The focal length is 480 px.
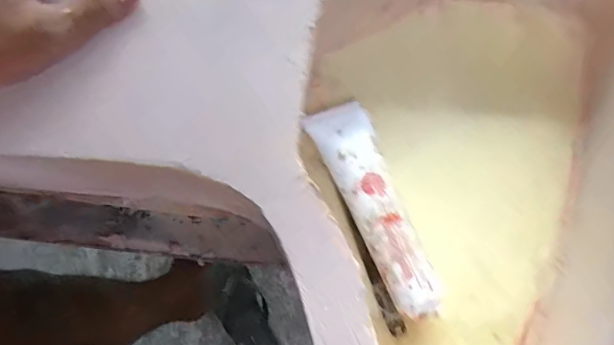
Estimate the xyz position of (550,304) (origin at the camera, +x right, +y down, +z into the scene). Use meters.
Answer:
(0.177, 0.096, 0.349)

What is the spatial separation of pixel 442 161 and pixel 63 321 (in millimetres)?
470

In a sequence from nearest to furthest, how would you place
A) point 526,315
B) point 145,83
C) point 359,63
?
point 145,83, point 526,315, point 359,63

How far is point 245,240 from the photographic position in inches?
16.50

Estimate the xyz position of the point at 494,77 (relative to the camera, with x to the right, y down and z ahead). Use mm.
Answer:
(167, -85, 427)

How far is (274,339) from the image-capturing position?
1.079 m

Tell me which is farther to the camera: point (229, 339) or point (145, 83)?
point (229, 339)

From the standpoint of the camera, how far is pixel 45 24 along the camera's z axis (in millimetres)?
272

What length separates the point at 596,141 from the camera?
1.207ft

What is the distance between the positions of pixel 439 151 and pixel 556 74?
129mm

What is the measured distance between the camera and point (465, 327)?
34.9cm

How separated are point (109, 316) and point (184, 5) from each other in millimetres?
449

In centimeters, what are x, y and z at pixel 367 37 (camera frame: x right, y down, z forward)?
(5.1, -11.4, 40.5)

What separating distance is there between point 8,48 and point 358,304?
0.805 ft

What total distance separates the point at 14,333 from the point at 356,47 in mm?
473

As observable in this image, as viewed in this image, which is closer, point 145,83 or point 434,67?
point 145,83

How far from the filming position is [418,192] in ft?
1.234

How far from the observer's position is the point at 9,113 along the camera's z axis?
289 mm

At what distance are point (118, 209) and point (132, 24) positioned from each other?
0.179 m

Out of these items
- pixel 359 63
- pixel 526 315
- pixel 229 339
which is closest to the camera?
pixel 526 315

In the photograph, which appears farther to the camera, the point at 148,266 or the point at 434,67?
the point at 148,266

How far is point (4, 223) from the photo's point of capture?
1.387 feet

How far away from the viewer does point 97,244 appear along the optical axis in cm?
41.8
